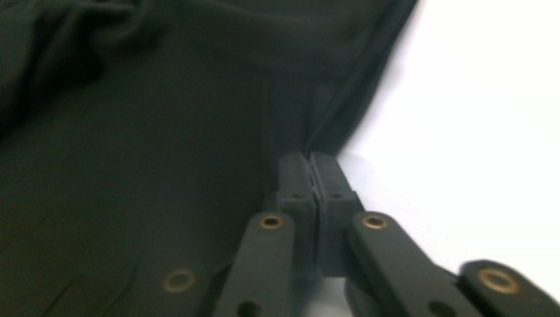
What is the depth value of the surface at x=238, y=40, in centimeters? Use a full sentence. From where the picture was taken, the surface at x=238, y=40 is about 16.8 cm away.
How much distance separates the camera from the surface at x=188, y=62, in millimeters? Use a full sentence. The surface at x=188, y=62 appears at a camera distance of 172 mm.
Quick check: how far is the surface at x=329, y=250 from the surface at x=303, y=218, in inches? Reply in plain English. Straight-line distance, the surface at x=329, y=250 to the surface at x=303, y=218: 0.5 in.
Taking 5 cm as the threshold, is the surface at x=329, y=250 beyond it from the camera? Yes.
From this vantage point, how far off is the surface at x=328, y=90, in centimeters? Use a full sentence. The distance from the camera to the surface at x=328, y=90 is 14.7 cm.
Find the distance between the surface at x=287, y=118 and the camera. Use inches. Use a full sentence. Measured from the camera, the surface at x=287, y=118 is 5.7 in away.
